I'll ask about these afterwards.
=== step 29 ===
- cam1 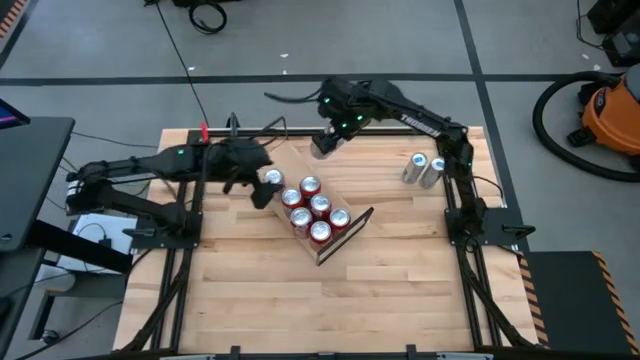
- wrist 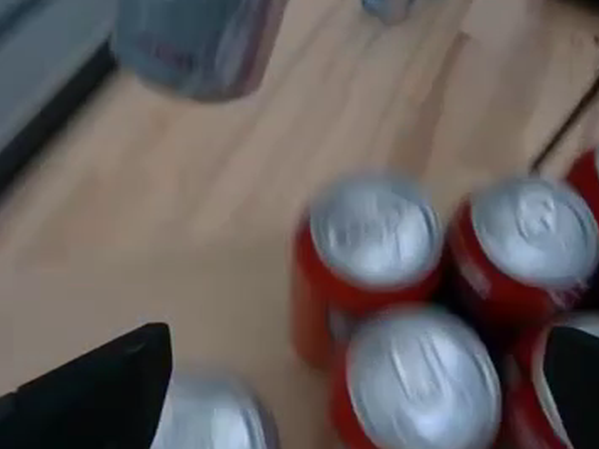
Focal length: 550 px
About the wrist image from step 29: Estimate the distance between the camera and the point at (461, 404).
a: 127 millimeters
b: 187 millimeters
b

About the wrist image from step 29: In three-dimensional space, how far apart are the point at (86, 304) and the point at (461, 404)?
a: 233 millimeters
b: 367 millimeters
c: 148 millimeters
a

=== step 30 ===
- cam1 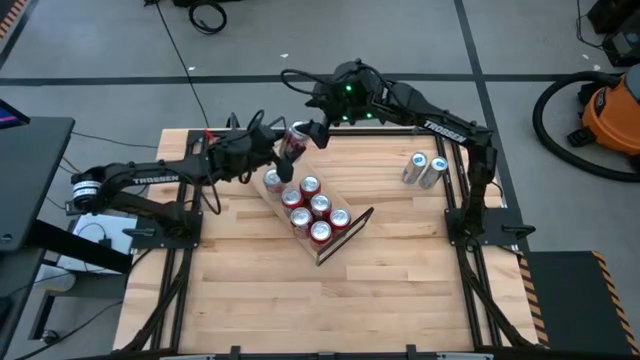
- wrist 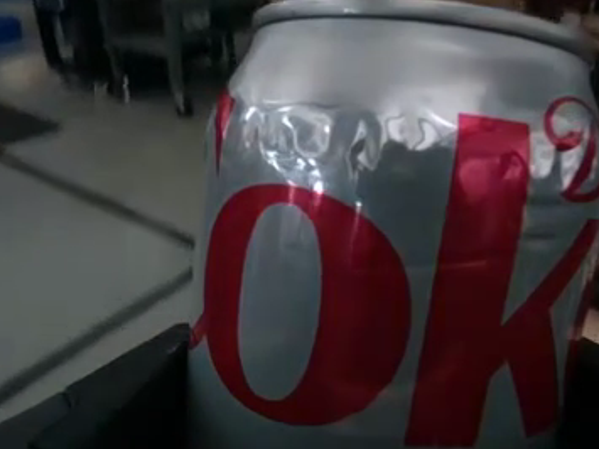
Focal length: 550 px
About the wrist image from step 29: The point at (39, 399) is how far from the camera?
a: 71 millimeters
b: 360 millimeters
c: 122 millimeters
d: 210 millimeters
a

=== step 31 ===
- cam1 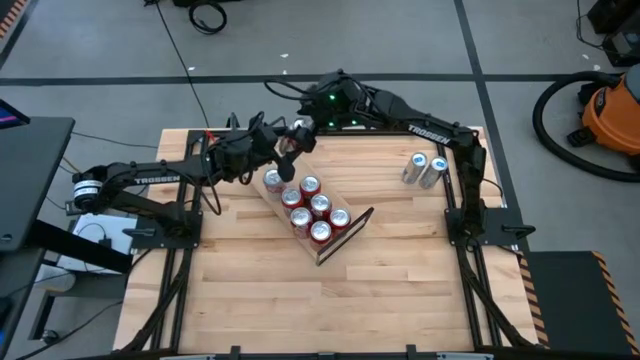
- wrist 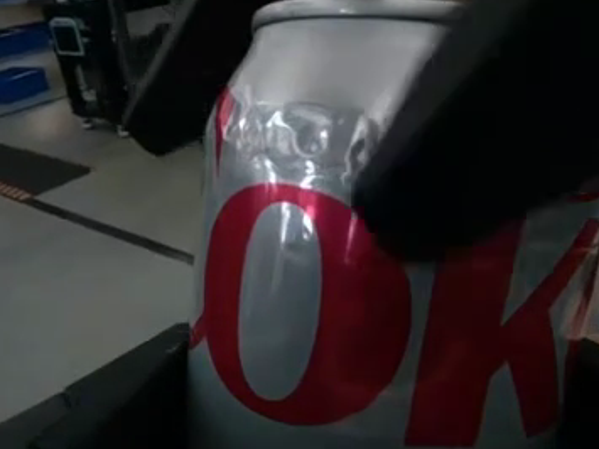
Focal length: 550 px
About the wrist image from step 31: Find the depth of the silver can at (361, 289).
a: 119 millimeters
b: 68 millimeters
b

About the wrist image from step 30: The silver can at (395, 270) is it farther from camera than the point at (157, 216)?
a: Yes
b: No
b

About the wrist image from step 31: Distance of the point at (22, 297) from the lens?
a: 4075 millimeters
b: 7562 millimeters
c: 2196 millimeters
c

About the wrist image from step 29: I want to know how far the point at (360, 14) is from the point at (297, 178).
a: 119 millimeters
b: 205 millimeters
b

